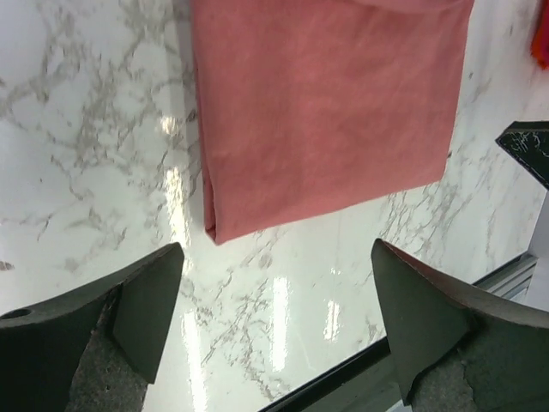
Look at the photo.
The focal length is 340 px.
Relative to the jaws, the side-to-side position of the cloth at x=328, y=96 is 3.6 cm to the right.
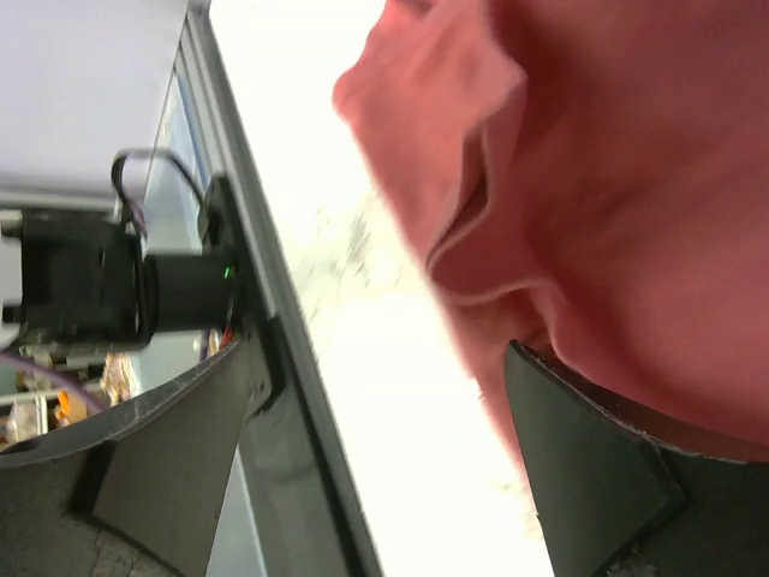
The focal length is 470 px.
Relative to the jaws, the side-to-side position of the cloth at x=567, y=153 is 6.0 cm to the right.
